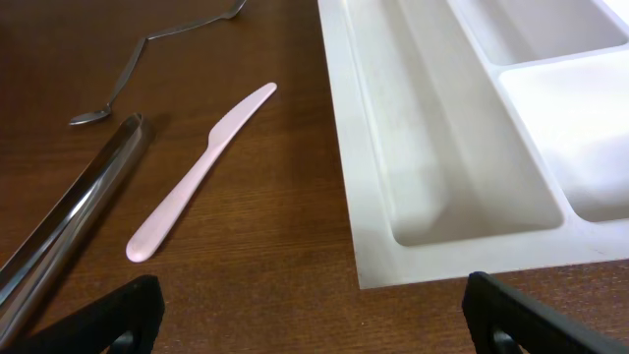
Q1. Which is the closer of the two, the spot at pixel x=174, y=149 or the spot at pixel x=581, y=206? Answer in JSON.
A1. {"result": "spot at pixel x=581, y=206"}

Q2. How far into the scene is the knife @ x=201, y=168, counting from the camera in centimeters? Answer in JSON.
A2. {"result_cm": 24.1}

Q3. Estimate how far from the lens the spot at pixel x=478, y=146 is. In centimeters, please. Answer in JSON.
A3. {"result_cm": 20.4}

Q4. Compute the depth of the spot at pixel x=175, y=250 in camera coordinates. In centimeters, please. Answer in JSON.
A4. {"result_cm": 21.4}

